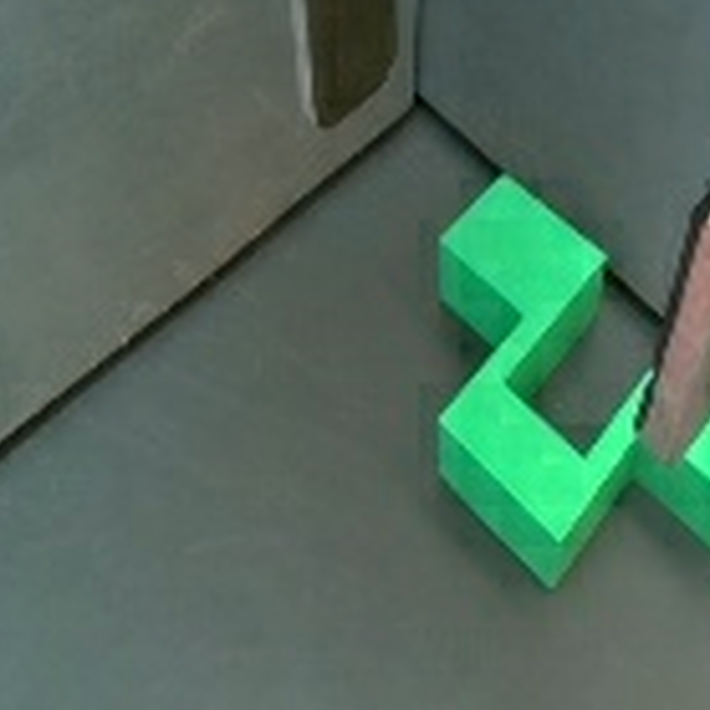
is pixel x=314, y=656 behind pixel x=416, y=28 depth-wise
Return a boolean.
False
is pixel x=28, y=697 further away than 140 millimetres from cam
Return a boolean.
True
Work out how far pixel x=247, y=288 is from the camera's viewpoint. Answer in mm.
394
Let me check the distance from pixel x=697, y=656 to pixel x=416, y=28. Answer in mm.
285
